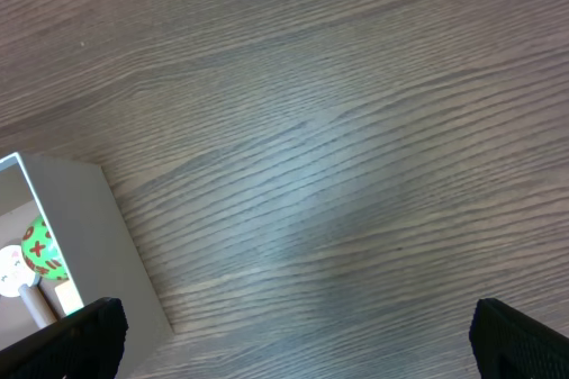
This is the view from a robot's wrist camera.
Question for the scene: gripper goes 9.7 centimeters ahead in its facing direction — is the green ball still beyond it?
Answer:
Yes
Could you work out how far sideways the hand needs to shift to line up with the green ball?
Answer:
Left by 20.8 centimeters
